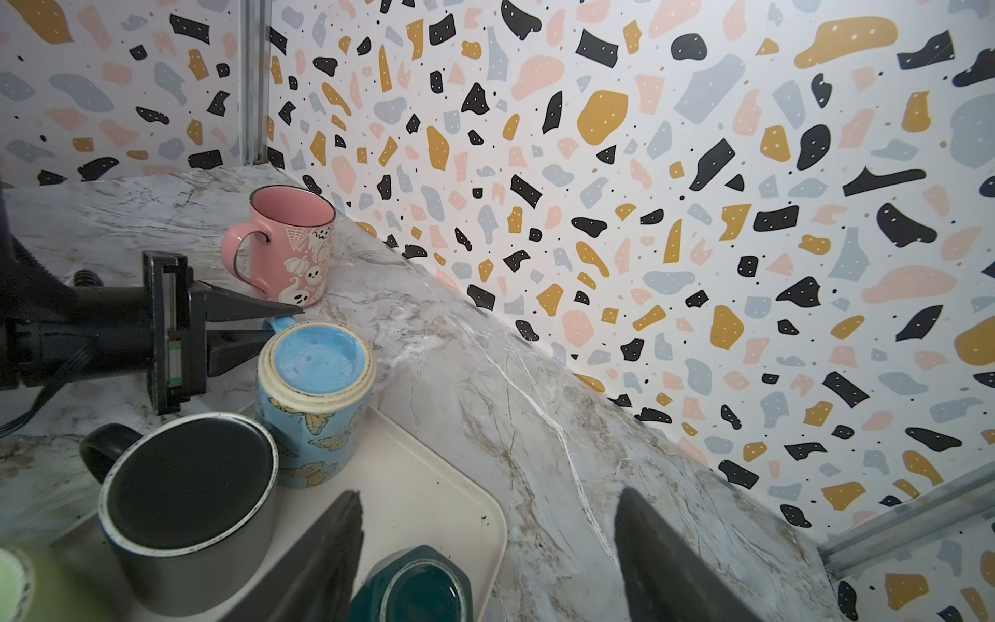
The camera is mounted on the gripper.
Which way should a virtual pan shift the view, left or right, so that the black mug @ (188, 480) drifts toward the centre? -> left
If the gripper always grabs whichever remaining object is closest to the camera, would it grab the blue butterfly mug @ (316, 368) earlier than the pink mug @ (302, 242)? -> yes
If someone crossed the blue butterfly mug @ (316, 368) over to the gripper's opposite side, would it move right or left as seen by the camera? -> right
